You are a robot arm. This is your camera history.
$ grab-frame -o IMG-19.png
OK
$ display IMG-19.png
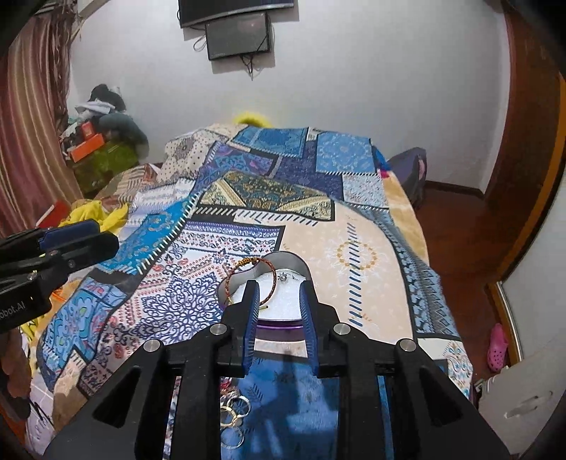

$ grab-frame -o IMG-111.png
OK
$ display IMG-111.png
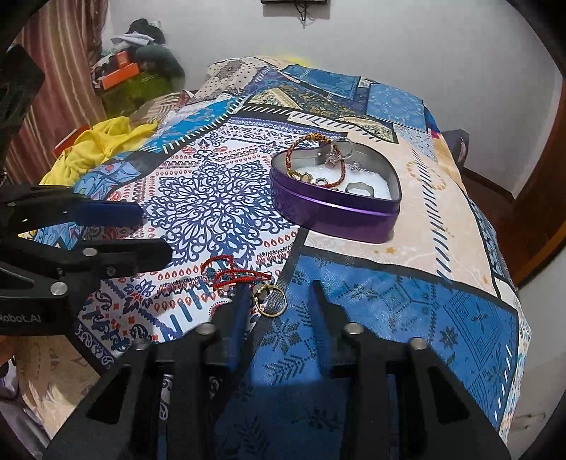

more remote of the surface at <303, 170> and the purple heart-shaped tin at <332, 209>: the surface at <303, 170>
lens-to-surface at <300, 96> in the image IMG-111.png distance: 0.31 m
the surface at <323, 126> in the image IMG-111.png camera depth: 0.26 m
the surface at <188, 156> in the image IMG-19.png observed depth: 0.59 m
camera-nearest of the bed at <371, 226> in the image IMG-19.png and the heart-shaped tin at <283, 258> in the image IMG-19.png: the heart-shaped tin
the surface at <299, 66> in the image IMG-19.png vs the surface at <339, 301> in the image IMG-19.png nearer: the surface at <339, 301> in the image IMG-19.png
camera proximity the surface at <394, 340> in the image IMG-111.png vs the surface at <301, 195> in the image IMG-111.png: the surface at <394, 340> in the image IMG-111.png
